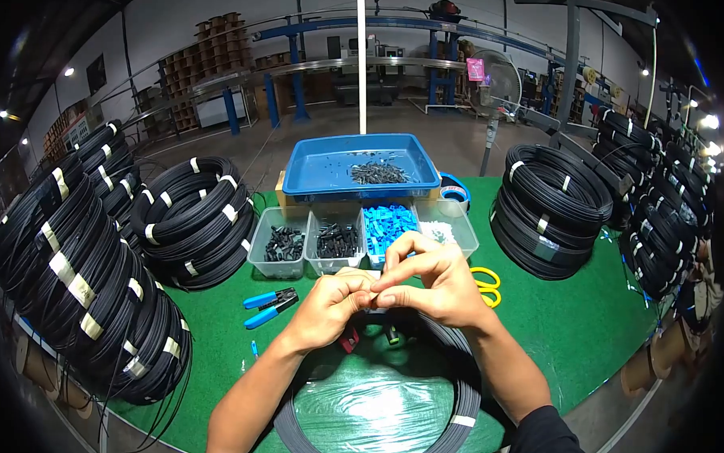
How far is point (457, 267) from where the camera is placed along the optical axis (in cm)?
21.9

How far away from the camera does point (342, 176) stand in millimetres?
607

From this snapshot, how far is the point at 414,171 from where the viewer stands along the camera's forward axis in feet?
2.056

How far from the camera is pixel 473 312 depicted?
0.209 meters

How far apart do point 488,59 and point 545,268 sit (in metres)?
1.205

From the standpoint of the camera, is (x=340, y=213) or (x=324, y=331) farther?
(x=340, y=213)

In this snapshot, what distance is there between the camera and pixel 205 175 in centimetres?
56.0

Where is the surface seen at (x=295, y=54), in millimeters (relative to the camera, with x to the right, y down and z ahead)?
(-1066, -2813, 3215)

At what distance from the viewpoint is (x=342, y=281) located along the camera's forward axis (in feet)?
0.881

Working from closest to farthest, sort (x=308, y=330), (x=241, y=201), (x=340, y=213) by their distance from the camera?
(x=308, y=330) → (x=241, y=201) → (x=340, y=213)

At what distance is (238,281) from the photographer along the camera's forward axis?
19.42 inches

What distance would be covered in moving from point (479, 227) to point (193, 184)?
0.779 meters

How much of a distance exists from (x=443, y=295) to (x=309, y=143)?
615mm

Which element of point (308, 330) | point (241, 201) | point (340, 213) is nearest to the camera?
point (308, 330)

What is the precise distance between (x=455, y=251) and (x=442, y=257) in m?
0.014

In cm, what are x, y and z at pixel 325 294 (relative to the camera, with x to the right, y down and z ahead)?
(-3.9, 7.3, 25.5)

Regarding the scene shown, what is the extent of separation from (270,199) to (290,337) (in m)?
0.546

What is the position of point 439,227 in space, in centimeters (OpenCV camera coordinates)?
(19.3, 0.3, 59.3)

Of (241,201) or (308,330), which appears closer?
(308,330)

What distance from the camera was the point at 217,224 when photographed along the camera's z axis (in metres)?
0.442

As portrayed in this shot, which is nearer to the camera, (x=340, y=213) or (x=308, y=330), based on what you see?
(x=308, y=330)

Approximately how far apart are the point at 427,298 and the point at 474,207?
0.541m

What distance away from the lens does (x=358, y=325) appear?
417 mm
